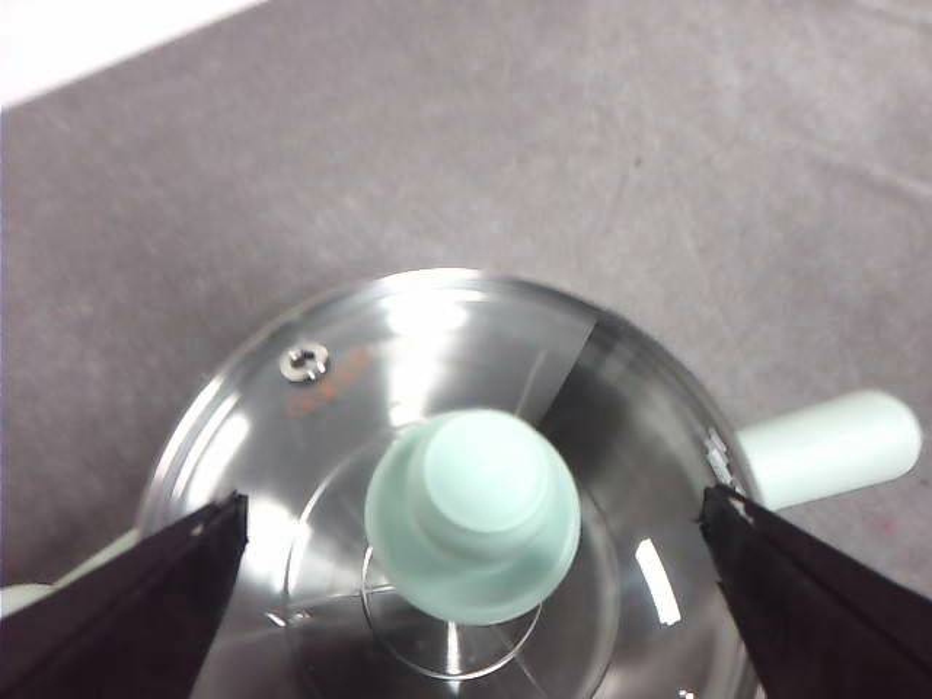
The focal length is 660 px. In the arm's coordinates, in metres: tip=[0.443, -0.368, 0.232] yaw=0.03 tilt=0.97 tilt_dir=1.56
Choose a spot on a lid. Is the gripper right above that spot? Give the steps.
Lid: at (439, 377)
Spot straight below the gripper: (480, 526)
Error right in the picture: about -0.010 m
Error up in the picture: about 0.063 m
Picture right, in the arm's axes = (cos(yaw), sin(yaw)) = (cos(0.03), sin(0.03)) = (1.000, 0.030)
Picture up, in the arm's axes = (-sin(yaw), cos(yaw)) = (-0.030, 1.000)
Move = error right * picture right + error up * picture up = -0.010 * (1.000, 0.030) + 0.063 * (-0.030, 1.000) = (-0.012, 0.063) m
New position = tip + move = (0.443, -0.368) + (-0.012, 0.063) = (0.431, -0.305) m
Length of the move = sqrt((-0.012)^2 + 0.063^2) = 0.064 m
Lined up (within 0.02 m)? 0.064 >= 0.02, so no
